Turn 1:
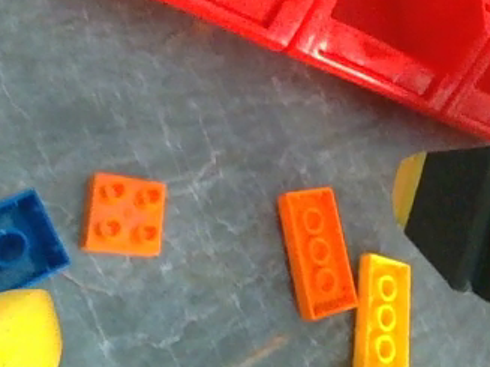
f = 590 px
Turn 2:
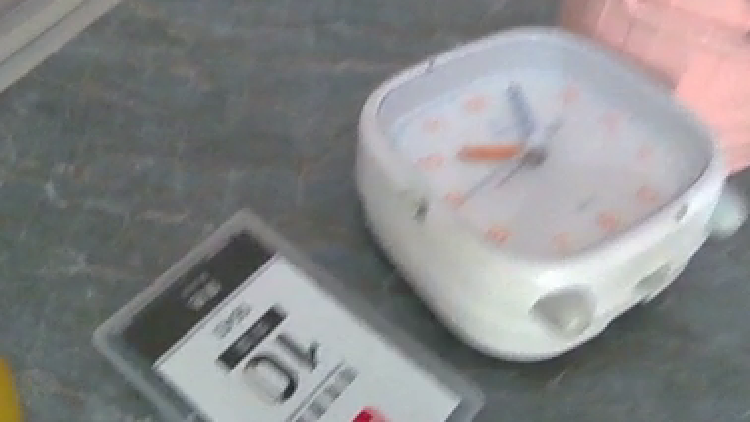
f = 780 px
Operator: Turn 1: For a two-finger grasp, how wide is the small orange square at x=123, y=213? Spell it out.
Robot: Thirty-three millimetres
